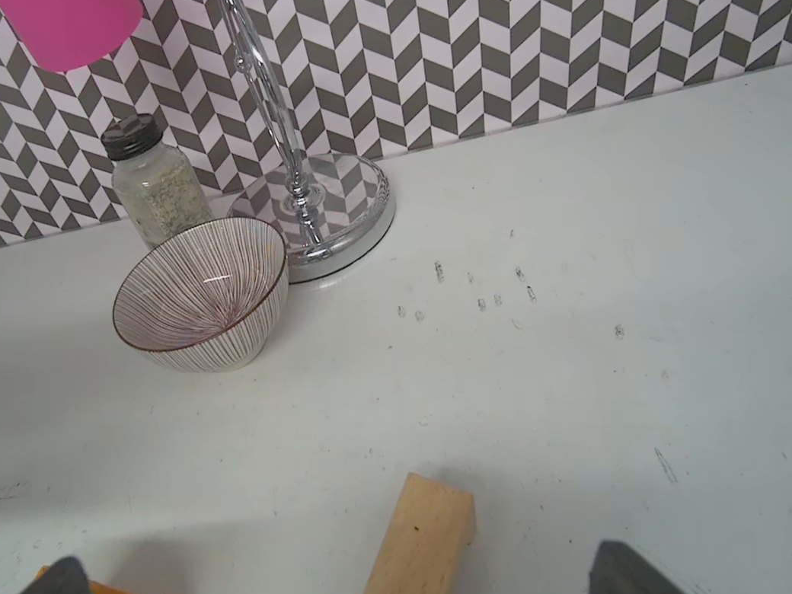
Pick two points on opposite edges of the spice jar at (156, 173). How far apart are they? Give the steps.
True size: about 5.7 cm
Edges: (116, 193), (186, 159)
Size in pixels = sqrt((186 - 116)^2 + (193 - 159)^2) = 78 px
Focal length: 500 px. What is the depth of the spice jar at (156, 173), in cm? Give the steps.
Depth = focal length * true size / size in pixels = 500 * 5.7 / 78 = 36.5 cm
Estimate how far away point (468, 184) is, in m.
0.416
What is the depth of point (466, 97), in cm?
47.7
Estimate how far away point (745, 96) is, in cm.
40.7
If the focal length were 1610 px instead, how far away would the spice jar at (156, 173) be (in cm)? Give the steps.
Depth = focal length * true size / size in pixels = 1610 * 5.7 / 78 = 117.7 cm
